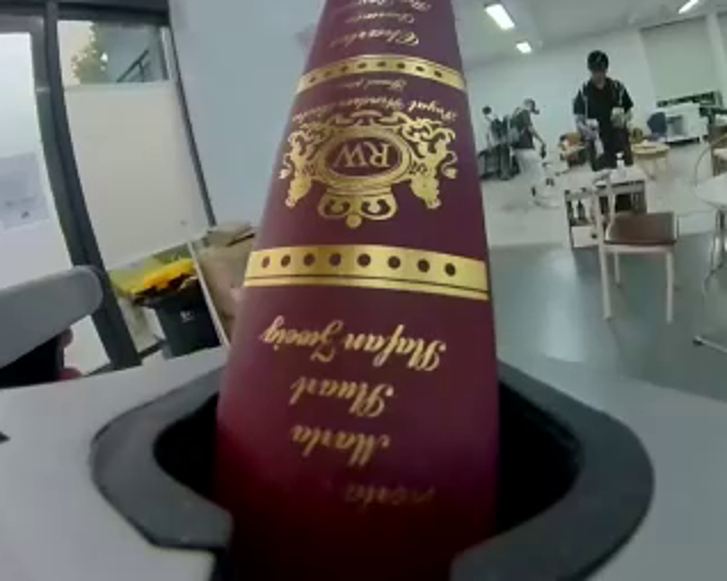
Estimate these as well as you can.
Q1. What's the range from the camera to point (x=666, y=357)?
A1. Roughly 124.1cm.

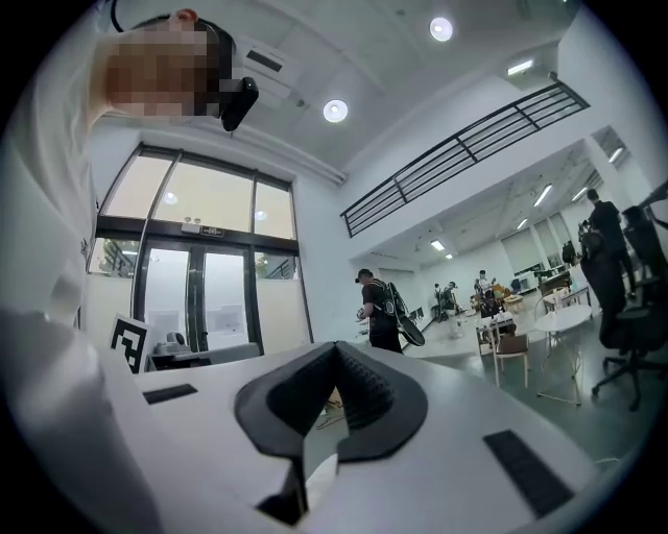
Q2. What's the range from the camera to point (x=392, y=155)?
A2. Roughly 324.4cm.

